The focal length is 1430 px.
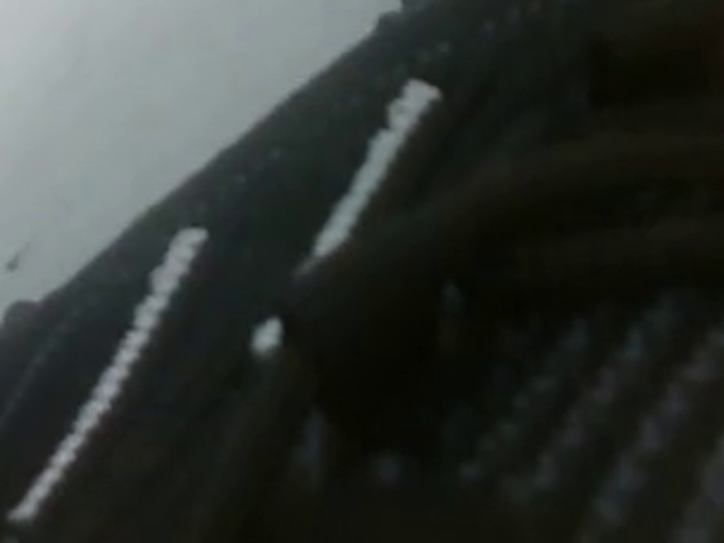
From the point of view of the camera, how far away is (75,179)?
6.36 inches

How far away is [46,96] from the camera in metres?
0.159

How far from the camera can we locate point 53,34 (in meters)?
0.158

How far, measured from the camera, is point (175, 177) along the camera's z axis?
0.542 ft

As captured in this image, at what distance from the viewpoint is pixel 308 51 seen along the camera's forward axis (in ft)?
0.545

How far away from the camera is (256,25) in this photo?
0.537 ft

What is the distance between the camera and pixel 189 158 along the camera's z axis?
165 millimetres

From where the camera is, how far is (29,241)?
0.530ft

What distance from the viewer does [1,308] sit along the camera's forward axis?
0.532ft
